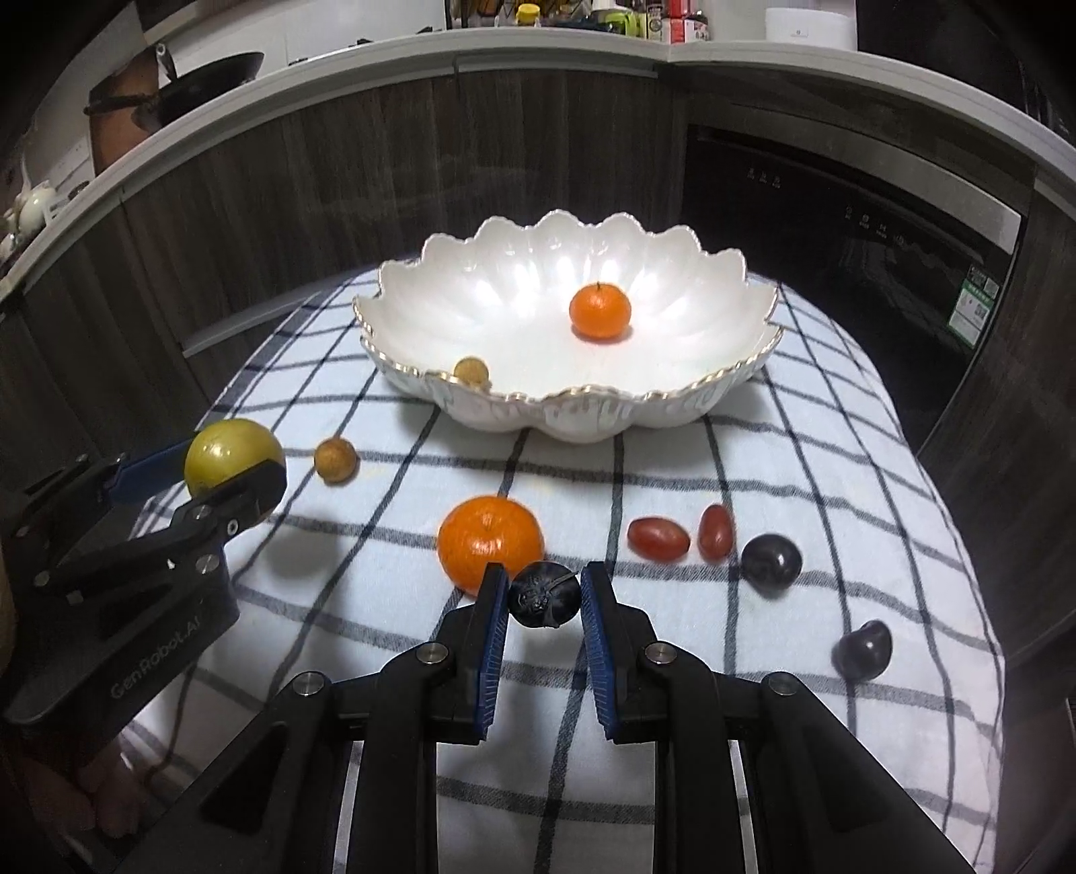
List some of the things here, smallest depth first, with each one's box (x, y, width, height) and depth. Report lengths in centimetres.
- small brown longan: [313, 436, 46, 48]; 21.5 cm
- small brown longan: [453, 356, 37, 33]; 25.2 cm
- white scalloped bowl: [354, 210, 428, 233]; 32.3 cm

